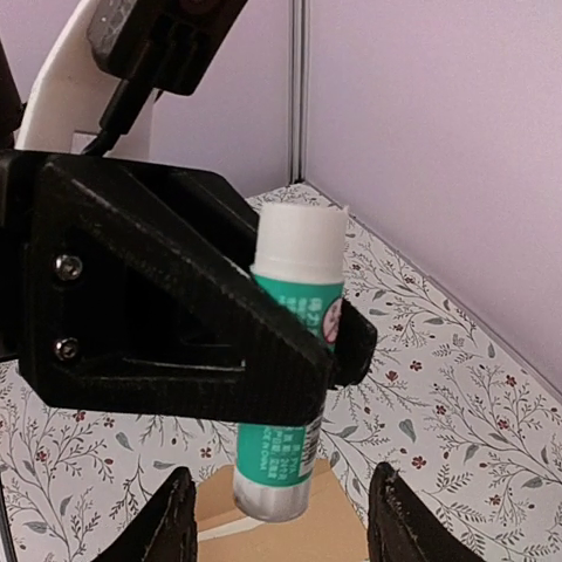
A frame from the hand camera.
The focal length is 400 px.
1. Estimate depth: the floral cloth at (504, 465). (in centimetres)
40 centimetres
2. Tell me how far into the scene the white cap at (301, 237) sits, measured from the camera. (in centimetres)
7 centimetres
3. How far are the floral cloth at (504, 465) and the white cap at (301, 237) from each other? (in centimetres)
49 centimetres
